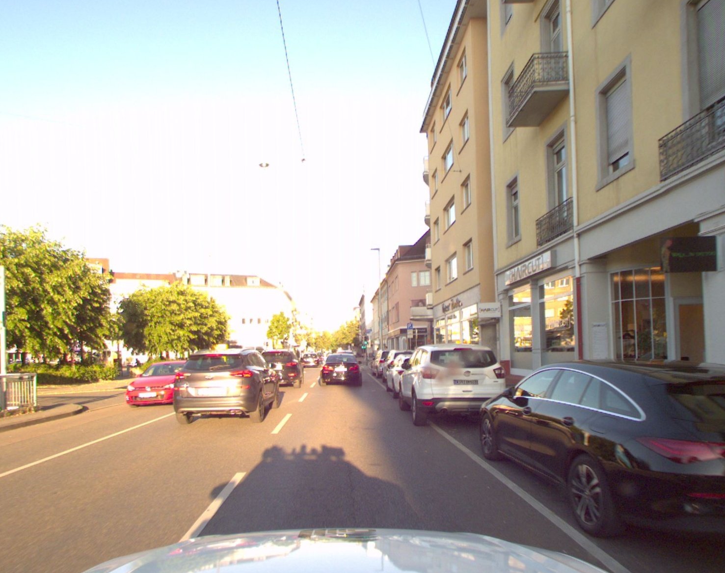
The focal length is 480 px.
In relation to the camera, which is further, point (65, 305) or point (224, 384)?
point (65, 305)

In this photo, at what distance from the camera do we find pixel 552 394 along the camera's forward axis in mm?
5023

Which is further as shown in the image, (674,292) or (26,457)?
(674,292)

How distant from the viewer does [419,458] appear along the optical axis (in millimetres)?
6499

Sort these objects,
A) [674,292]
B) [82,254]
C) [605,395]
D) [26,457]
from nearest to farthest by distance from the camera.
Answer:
[605,395] → [26,457] → [674,292] → [82,254]

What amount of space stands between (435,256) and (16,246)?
79.4 ft

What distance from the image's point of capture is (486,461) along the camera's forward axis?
20.6 ft

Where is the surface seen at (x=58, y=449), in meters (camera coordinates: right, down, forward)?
(-5.26, 2.75, 7.59)

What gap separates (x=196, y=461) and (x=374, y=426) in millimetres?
4129

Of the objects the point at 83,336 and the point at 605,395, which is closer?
the point at 605,395

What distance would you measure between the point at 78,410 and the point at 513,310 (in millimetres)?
15964

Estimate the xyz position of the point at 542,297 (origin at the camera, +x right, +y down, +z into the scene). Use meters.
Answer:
(6.00, 0.45, 16.58)

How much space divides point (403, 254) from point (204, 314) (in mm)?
25266

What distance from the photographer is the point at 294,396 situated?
52.9 feet

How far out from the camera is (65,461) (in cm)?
654

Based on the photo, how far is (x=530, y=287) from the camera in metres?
16.8

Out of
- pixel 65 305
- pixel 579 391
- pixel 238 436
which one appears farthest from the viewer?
pixel 65 305

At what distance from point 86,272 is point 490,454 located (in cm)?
2615

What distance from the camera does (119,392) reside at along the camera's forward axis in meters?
21.0

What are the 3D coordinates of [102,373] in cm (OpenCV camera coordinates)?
(-1551, 509, 2688)

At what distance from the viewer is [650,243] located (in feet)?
40.5

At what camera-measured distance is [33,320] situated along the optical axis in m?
22.3

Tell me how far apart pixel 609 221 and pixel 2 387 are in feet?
51.7
